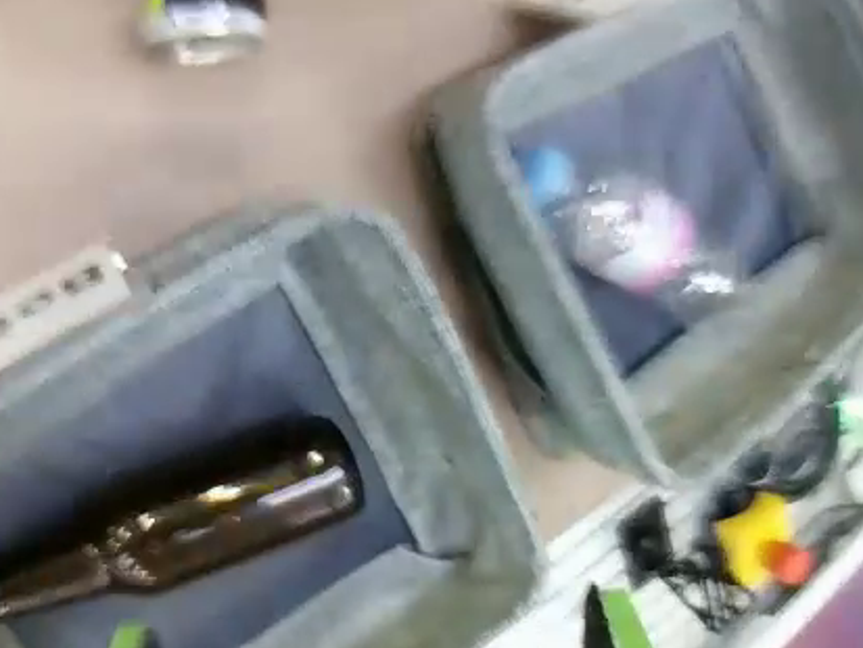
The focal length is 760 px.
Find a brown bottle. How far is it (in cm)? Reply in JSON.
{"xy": [180, 521], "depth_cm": 32.8}
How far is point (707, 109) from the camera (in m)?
0.425
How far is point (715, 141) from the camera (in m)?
0.433
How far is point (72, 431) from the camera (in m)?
0.342
